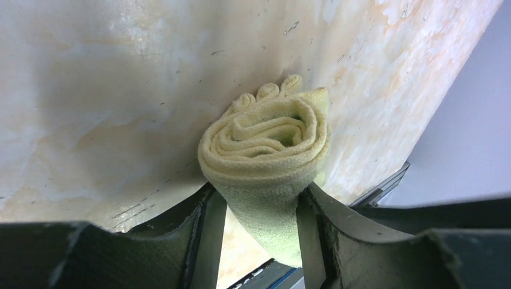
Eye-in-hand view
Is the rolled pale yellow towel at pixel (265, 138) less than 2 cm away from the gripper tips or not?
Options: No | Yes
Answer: No
